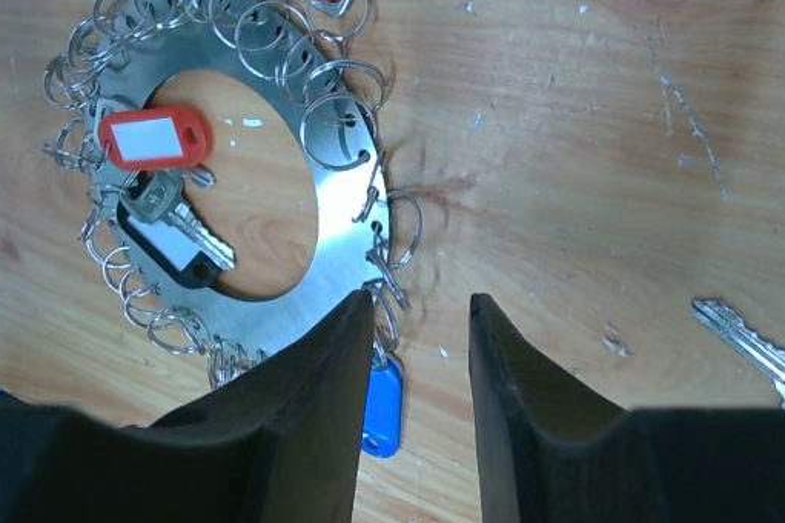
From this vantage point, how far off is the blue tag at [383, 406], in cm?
That's 21.6 centimetres.
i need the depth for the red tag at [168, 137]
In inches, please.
Roughly 8.4 inches from the viewpoint.
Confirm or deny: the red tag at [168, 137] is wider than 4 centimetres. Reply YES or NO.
NO
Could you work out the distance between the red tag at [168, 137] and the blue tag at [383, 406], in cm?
Looks like 12.4 centimetres.
